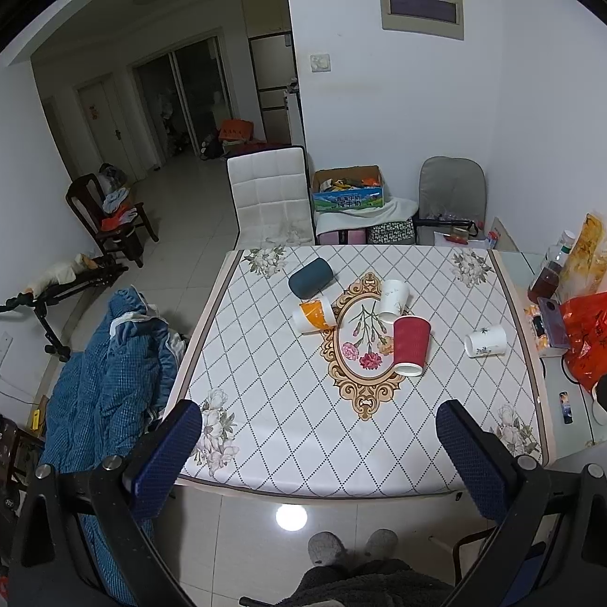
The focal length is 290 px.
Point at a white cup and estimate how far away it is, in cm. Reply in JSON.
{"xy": [393, 301], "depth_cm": 65.2}
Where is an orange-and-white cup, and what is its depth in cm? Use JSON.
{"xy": [314, 315], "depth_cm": 63.8}
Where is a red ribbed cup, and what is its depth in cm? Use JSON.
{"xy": [410, 345], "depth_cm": 56.8}
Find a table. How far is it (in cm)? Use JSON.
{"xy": [269, 420], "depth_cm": 55.3}
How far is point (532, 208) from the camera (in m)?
0.886
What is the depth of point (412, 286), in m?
0.746
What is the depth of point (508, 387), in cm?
53.7
